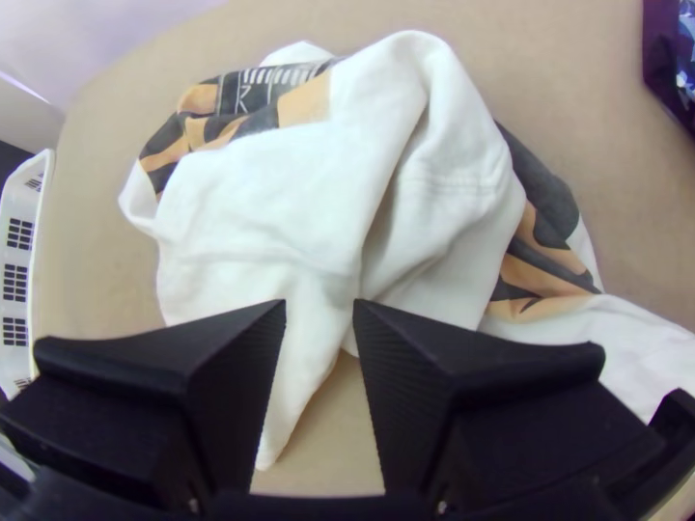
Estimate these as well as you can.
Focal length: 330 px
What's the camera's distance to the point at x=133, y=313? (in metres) 0.290m
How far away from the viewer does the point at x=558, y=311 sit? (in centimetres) 15.8cm
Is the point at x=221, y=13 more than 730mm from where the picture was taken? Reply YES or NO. NO
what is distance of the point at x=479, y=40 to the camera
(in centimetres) 21.8cm
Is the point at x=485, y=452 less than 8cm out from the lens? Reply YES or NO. YES
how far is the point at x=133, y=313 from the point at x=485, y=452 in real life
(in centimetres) 34.9cm
